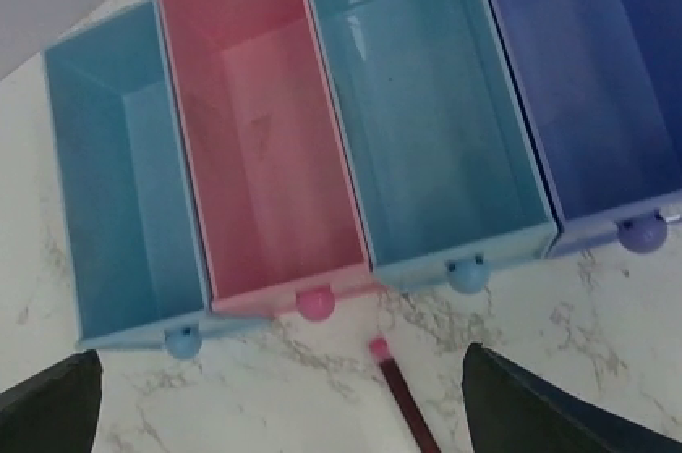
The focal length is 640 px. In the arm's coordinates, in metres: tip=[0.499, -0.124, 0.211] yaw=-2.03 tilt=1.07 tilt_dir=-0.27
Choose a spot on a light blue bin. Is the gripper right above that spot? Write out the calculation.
Light blue bin: pixel (456, 207)
Where the gripper would land: (405, 378)
Gap right in the image: about 0.029 m
Gap up in the image: about 0.087 m
Image right, in the arm's axes = (cos(yaw), sin(yaw)) = (cos(-2.03), sin(-2.03)) = (-0.443, -0.896)
Image up, in the arm's axes = (-sin(yaw), cos(yaw)) = (0.896, -0.443)
Move = gap right * image right + gap up * image up = 0.029 * (-0.443, -0.896) + 0.087 * (0.896, -0.443) = (0.065, -0.065) m
Target = tip + move = (0.499, -0.124) + (0.065, -0.065) = (0.564, -0.189) m
Length of the move = sqrt(0.065^2 + (-0.065)^2) = 0.092 m
Lined up (within 0.02 m)? 0.092 >= 0.02, so no
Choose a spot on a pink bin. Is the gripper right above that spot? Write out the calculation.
Pink bin: pixel (285, 248)
Where the gripper would land: (405, 378)
Gap right in the image: about -0.065 m
Gap up in the image: about 0.073 m
Image right, in the arm's axes = (cos(yaw), sin(yaw)) = (cos(-2.03), sin(-2.03)) = (-0.443, -0.896)
Image up, in the arm's axes = (-sin(yaw), cos(yaw)) = (0.896, -0.443)
Move = gap right * image right + gap up * image up = -0.065 * (-0.443, -0.896) + 0.073 * (0.896, -0.443) = (0.094, 0.026) m
Target = tip + move = (0.499, -0.124) + (0.094, 0.026) = (0.593, -0.098) m
Length of the move = sqrt(0.094^2 + 0.026^2) = 0.098 m
Lined up (within 0.02 m)? 0.098 >= 0.02, so no
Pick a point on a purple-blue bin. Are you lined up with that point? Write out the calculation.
Purple-blue bin: pixel (645, 139)
Where the gripper would land: (405, 378)
Gap right in the image: about 0.119 m
Gap up in the image: about 0.113 m
Image right, in the arm's axes = (cos(yaw), sin(yaw)) = (cos(-2.03), sin(-2.03)) = (-0.443, -0.896)
Image up, in the arm's axes = (-sin(yaw), cos(yaw)) = (0.896, -0.443)
Move = gap right * image right + gap up * image up = 0.119 * (-0.443, -0.896) + 0.113 * (0.896, -0.443) = (0.049, -0.157) m
Target = tip + move = (0.499, -0.124) + (0.049, -0.157) = (0.548, -0.281) m
Length of the move = sqrt(0.049^2 + (-0.157)^2) = 0.164 m
Lined up (within 0.02 m)? 0.164 >= 0.02, so no
